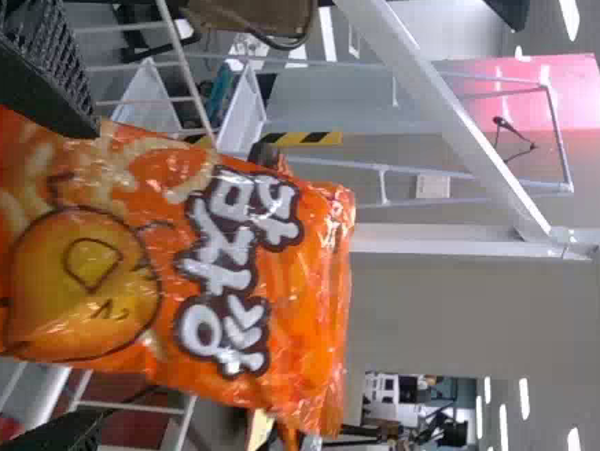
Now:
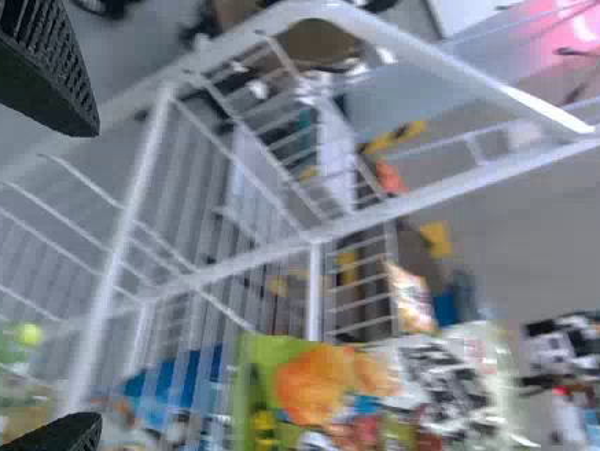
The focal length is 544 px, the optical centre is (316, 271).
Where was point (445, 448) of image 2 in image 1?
out of view
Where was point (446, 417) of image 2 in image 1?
out of view
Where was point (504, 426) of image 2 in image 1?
out of view
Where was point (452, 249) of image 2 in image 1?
hidden
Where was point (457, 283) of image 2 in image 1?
hidden
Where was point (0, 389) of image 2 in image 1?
out of view
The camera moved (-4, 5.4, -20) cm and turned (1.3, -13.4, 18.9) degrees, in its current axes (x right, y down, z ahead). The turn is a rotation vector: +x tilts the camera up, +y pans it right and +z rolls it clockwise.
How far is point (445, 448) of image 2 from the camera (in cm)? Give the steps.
In image 1: out of view, so can't triangulate
Depth by eye ~ 39.0 cm
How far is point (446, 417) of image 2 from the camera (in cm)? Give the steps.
In image 1: out of view, so can't triangulate
Depth by eye ~ 40.6 cm
